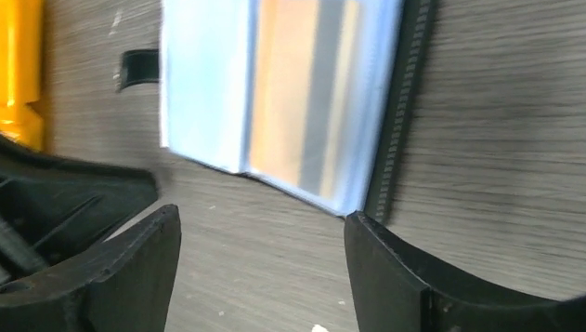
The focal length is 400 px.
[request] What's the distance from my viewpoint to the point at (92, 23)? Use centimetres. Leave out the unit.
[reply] 29.3
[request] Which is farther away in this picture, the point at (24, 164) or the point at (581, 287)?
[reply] point at (24, 164)
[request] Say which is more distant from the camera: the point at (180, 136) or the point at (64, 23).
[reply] point at (64, 23)
